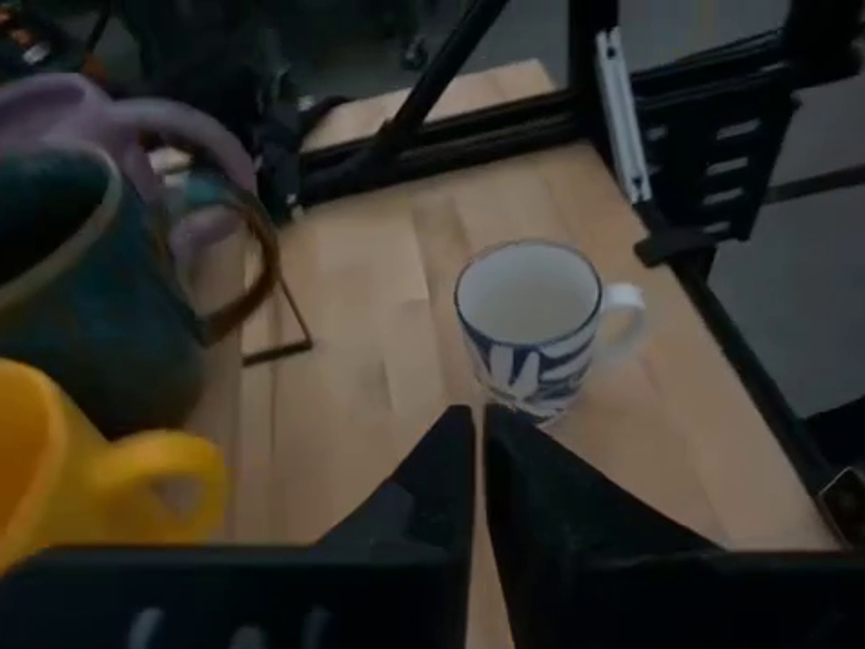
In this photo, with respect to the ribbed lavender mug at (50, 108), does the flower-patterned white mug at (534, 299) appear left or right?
right
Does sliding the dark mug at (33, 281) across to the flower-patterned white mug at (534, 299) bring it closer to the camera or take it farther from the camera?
farther
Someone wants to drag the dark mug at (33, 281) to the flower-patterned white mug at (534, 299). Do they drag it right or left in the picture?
right
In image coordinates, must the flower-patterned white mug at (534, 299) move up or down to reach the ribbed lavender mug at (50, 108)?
up
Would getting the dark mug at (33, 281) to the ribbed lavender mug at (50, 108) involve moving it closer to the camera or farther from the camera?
farther
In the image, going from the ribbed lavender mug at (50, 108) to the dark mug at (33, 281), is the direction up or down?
down
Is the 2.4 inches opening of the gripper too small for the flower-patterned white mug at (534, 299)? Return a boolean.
true
